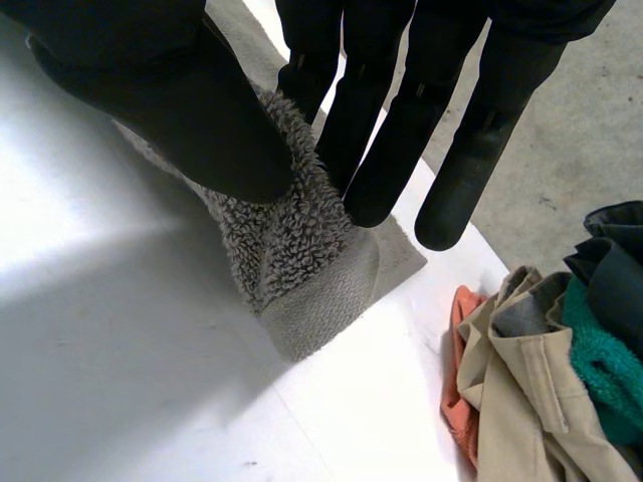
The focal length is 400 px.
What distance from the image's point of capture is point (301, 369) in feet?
0.71

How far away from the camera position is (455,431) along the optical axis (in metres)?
0.27

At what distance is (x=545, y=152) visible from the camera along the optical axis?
583 millimetres

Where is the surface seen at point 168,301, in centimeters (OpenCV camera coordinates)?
(-6.9, 3.0, 18.3)

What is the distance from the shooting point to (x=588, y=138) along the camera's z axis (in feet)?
1.82

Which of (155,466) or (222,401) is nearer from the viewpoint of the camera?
(155,466)

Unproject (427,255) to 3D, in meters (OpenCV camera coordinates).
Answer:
(0.118, 0.019, 0.426)

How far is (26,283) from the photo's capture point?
14.7cm

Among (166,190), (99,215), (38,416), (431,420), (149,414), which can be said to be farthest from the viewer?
(431,420)

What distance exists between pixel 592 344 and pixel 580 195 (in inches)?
17.05

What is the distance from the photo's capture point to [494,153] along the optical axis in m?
0.12

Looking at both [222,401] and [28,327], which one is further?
[222,401]

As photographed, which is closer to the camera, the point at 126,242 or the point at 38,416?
the point at 38,416

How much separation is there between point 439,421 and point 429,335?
0.07 meters

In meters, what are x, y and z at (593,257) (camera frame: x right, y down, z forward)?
(0.212, 0.015, 0.302)

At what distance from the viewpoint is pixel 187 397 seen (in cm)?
16.4

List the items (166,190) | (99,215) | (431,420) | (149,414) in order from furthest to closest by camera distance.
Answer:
(431,420)
(166,190)
(99,215)
(149,414)

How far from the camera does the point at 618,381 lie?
22.1 centimetres

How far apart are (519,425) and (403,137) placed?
213mm

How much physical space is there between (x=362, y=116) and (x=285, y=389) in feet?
0.46

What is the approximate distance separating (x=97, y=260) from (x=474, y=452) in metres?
0.26

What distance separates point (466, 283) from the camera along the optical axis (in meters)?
0.47
